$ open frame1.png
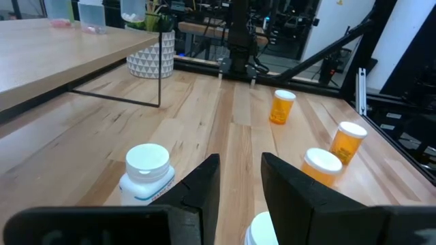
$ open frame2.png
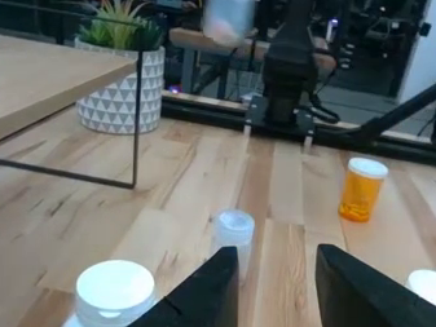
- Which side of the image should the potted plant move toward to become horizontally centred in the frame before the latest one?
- Right.
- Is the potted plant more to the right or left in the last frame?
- Left.
